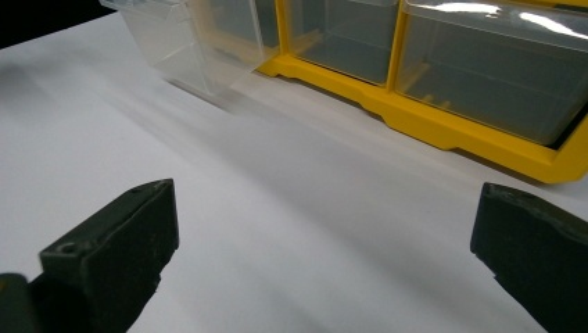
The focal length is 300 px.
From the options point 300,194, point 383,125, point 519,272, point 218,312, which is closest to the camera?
point 519,272

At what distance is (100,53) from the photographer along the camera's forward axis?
0.41 meters

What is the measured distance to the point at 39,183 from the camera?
245 millimetres

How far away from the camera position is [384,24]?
0.22 meters

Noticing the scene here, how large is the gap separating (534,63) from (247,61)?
21.8cm

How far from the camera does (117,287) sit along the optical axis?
0.205 ft

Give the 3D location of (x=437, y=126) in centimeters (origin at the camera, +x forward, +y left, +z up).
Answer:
(22.8, -10.9, 3.0)

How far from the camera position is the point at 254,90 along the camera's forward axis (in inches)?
12.39

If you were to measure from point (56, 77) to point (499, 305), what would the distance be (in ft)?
1.62

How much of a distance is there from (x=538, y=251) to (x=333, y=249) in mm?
124

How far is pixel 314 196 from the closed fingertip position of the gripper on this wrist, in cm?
10.3

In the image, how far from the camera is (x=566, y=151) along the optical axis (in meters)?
0.18

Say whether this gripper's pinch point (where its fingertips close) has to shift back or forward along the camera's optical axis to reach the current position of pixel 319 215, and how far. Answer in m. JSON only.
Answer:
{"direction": "forward", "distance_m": 0.090}

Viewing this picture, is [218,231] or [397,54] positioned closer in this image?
[218,231]

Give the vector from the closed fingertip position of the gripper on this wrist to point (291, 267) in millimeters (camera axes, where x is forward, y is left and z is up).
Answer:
(67, 10, -54)

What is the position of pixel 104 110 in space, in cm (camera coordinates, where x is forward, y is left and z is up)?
(31.3, 19.7, 5.8)

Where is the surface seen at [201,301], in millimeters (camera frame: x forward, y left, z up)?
(170, 52, -77)

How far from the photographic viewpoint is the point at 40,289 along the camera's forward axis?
5.4 centimetres

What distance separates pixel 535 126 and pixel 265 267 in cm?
19.5

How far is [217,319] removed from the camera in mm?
162

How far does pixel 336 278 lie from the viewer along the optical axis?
173mm

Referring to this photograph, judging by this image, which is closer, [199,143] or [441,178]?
[441,178]

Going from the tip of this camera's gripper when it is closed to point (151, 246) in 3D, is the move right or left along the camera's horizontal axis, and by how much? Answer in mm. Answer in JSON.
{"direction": "left", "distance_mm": 44}

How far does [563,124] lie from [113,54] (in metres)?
0.48

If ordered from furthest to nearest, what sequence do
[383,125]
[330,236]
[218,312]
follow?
1. [383,125]
2. [330,236]
3. [218,312]

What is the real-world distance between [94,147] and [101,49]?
230 mm

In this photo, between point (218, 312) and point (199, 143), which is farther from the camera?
point (199, 143)
